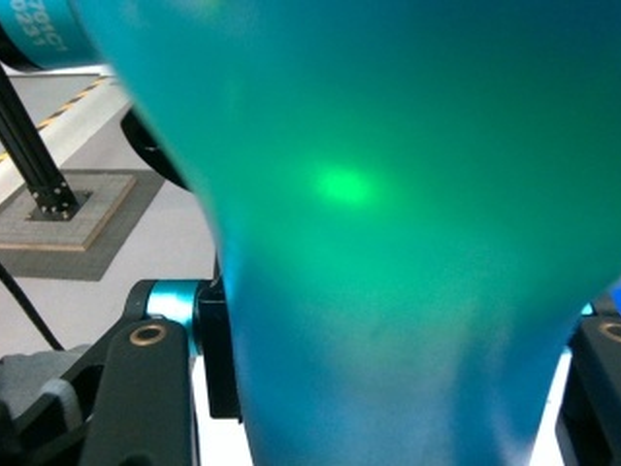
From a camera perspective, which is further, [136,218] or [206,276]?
[136,218]

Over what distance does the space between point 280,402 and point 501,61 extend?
6.0cm

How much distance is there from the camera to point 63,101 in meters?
2.364

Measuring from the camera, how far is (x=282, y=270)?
59 millimetres

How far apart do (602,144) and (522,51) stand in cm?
1.5

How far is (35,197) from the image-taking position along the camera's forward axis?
1451mm

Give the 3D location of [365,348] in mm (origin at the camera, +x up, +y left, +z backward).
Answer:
(-17, -8, -60)

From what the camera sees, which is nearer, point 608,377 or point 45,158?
point 608,377

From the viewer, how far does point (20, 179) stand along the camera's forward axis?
1790 mm

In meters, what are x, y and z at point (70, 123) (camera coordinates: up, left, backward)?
(0.553, 1.208, -2.111)

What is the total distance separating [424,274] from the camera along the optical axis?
0.178ft

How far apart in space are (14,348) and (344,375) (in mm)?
1292

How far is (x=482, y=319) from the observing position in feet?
0.189

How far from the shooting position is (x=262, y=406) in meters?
0.075

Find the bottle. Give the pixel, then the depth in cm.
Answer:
[406, 195], 5.0 cm

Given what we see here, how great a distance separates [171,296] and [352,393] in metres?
0.045

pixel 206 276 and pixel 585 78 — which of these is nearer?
pixel 585 78

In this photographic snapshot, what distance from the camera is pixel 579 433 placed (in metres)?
0.071
